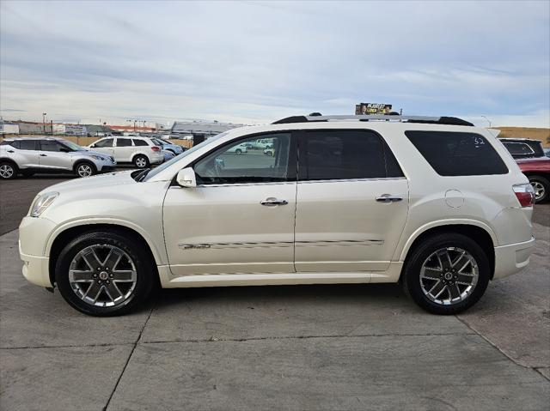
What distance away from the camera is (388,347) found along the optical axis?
3.42m

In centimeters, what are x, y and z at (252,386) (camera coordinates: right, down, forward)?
(-15, 119, 290)

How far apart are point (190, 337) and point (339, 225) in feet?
5.14

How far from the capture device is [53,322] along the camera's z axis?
3.84 meters

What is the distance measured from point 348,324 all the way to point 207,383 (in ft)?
4.68

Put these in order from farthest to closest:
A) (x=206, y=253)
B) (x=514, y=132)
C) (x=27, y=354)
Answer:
(x=514, y=132)
(x=206, y=253)
(x=27, y=354)

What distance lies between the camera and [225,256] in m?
3.88

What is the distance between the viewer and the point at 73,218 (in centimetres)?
375

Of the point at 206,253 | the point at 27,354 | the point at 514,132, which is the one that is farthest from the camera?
the point at 514,132

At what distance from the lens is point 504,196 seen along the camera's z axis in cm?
402

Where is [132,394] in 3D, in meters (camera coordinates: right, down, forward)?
(-0.90, 1.20, 2.79)

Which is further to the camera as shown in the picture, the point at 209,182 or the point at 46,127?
the point at 46,127

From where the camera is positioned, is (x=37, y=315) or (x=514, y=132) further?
(x=514, y=132)

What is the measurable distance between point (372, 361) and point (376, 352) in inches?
6.0

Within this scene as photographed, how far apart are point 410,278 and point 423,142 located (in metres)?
1.27

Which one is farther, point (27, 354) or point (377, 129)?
point (377, 129)

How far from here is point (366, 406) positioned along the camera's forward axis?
2.69m

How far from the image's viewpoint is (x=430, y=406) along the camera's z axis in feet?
8.84

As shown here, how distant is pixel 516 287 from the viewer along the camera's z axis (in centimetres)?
491

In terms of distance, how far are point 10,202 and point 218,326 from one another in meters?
8.69

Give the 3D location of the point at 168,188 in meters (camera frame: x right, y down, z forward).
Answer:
(-0.92, -0.15, 3.85)

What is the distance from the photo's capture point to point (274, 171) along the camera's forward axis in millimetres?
3967

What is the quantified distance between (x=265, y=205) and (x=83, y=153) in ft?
48.4
